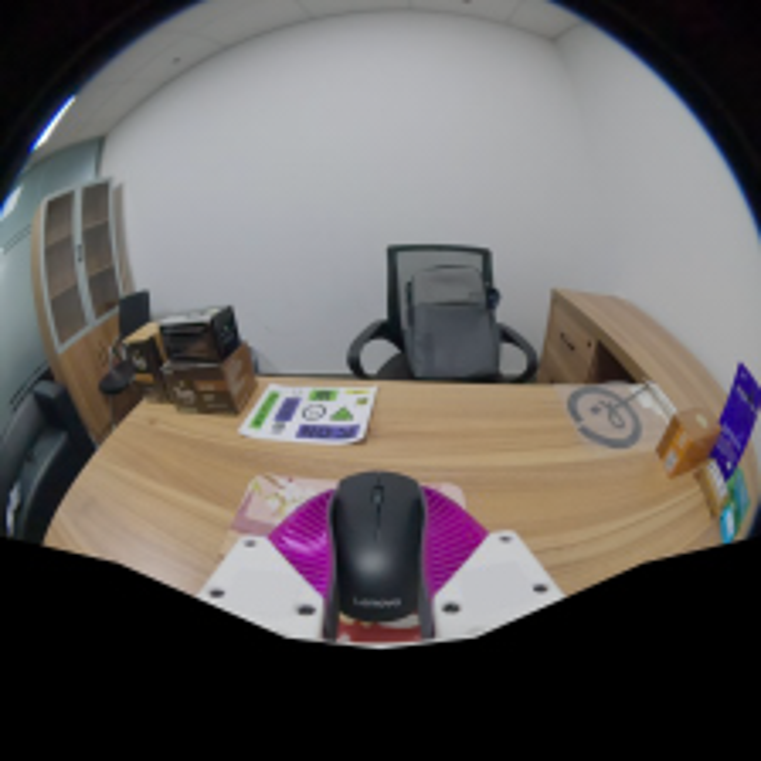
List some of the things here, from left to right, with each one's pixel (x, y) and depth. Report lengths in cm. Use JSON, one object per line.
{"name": "brown cardboard box", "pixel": [144, 344], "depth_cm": 41.4}
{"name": "brown cardboard box", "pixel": [208, 388], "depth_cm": 43.1}
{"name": "black box", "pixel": [208, 334], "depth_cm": 38.7}
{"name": "pink floral mouse pad", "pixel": [270, 497], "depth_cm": 31.9}
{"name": "white paper sheet", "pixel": [317, 416], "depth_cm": 45.4}
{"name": "black office chair", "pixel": [402, 259], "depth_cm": 110.8}
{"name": "gray backpack", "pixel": [450, 331], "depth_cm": 98.9}
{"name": "wooden cabinet", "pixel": [575, 351], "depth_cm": 91.2}

